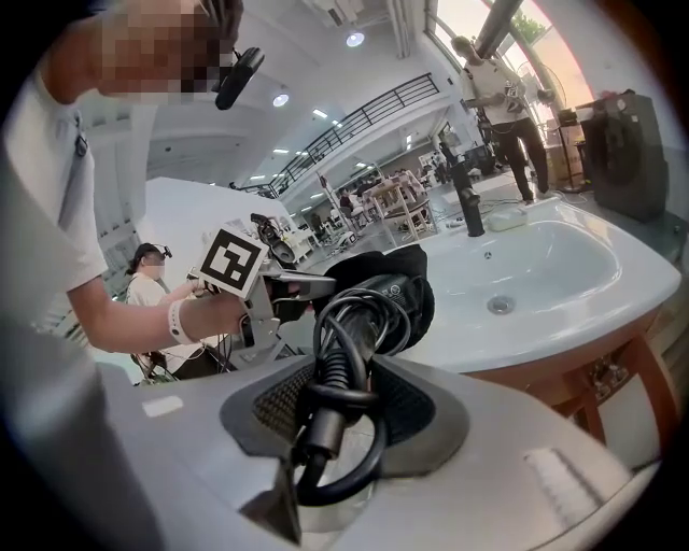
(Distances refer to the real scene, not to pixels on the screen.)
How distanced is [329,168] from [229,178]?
15.932 ft

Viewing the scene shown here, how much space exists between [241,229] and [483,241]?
4341 mm

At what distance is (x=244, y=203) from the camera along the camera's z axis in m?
3.744

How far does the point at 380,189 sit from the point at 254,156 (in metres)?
7.532

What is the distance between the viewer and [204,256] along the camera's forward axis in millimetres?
145

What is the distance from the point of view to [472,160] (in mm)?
3214

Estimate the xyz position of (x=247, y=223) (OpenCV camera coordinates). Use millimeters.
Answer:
(-2440, -1317, 3624)

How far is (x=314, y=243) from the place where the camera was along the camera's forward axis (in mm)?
5396

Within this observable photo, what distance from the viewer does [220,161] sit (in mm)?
4841

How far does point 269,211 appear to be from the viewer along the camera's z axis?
437.7 cm

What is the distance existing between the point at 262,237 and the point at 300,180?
4.329 m

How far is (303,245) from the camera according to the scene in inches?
192.28

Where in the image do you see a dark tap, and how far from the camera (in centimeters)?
(472, 210), 30.4 centimeters

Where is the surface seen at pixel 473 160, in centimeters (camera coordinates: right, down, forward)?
(354.7, -316.1, 319.4)

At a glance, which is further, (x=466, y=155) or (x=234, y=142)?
(x=234, y=142)

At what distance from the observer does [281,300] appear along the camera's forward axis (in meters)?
0.218

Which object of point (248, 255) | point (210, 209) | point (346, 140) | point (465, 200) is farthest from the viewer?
point (346, 140)

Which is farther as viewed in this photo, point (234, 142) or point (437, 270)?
point (234, 142)

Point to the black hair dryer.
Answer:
[389,299]
